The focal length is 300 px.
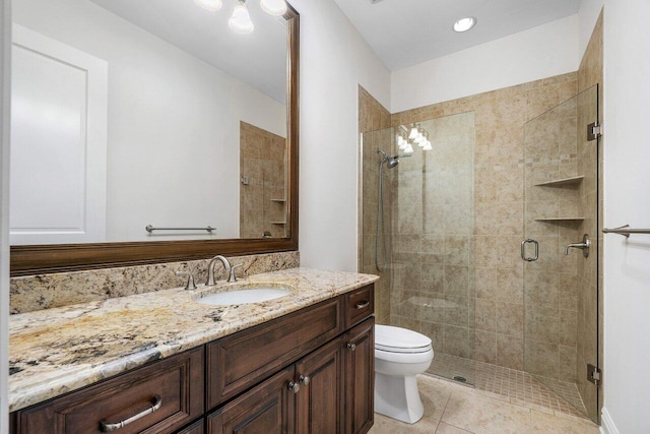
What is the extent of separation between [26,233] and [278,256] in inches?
41.2

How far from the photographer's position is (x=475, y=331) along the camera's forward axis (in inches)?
101

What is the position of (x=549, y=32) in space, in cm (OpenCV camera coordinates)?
(176, -144, 234)

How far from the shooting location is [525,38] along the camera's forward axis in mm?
2436

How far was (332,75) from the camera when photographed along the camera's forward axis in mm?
2145

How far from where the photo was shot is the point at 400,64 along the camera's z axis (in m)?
2.94

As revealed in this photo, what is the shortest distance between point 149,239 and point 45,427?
0.74 meters

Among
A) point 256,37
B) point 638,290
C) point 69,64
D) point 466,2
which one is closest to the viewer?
point 69,64

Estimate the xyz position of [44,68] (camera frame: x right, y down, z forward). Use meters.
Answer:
(-0.84, -0.45, 0.90)

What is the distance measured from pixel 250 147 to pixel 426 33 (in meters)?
1.89

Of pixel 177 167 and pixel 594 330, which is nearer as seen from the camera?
pixel 177 167

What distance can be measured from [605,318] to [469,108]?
1848 millimetres

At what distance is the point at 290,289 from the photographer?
131 cm

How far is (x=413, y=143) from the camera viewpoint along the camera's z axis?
2449mm

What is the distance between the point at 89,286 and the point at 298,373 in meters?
0.75

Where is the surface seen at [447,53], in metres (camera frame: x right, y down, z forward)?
(1.12, -1.50, 2.74)

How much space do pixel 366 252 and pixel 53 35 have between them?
215cm

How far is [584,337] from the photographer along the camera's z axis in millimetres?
1939

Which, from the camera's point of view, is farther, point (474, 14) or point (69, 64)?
point (474, 14)

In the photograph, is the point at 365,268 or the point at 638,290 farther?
the point at 365,268

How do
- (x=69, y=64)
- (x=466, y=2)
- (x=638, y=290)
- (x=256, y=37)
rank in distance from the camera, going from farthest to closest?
(x=466, y=2), (x=256, y=37), (x=638, y=290), (x=69, y=64)

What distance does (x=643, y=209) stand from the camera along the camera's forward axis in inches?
45.8

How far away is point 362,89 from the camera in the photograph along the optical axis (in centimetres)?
253
